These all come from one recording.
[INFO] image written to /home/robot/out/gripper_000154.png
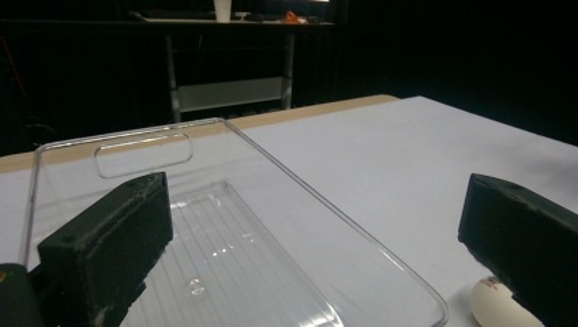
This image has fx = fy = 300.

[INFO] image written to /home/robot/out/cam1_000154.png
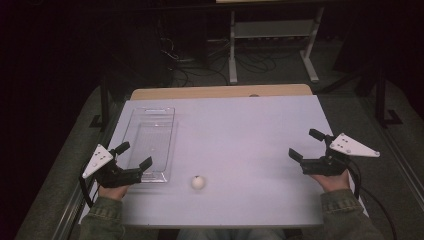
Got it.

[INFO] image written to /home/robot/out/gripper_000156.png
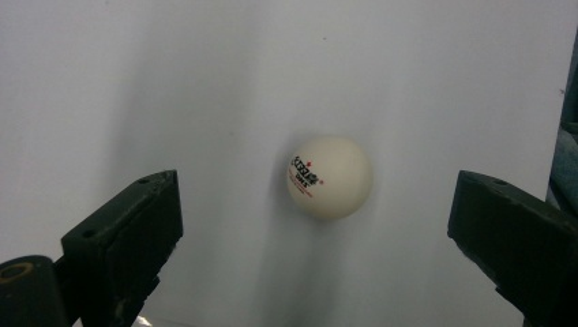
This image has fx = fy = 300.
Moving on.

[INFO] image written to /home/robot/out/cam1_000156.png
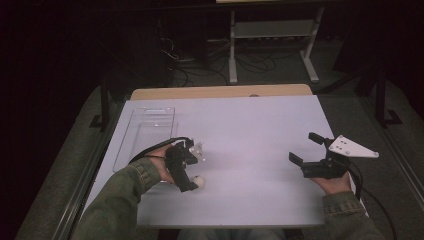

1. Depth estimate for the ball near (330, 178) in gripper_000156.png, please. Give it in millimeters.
121
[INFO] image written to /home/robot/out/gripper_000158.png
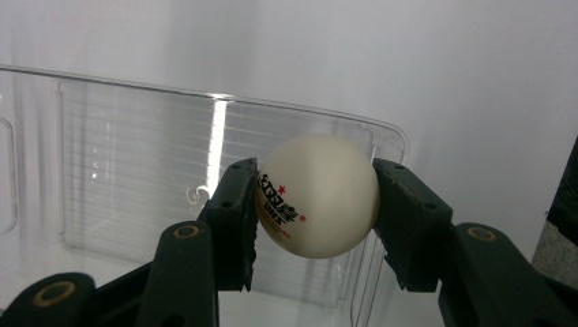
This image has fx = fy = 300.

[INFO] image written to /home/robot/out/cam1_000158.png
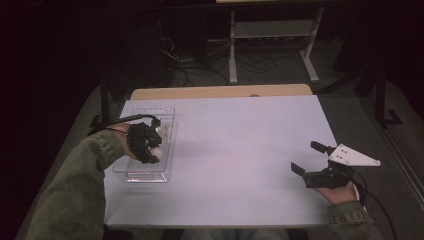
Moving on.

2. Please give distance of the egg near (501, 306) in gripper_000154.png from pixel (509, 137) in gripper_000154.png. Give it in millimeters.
443
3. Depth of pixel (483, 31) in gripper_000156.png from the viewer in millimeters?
157
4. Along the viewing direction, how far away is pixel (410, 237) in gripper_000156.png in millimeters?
158
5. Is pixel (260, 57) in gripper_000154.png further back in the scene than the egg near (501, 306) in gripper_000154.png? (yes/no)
yes
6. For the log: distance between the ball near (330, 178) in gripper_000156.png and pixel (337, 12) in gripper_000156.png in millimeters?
98
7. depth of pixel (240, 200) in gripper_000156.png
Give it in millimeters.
161
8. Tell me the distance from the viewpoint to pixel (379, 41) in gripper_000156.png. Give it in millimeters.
159
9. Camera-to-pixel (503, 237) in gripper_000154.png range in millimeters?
75
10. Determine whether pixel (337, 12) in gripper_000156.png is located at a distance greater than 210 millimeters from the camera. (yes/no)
no
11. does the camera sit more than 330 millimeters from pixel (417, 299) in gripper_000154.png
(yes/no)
no
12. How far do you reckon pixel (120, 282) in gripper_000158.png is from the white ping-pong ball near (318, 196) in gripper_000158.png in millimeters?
46
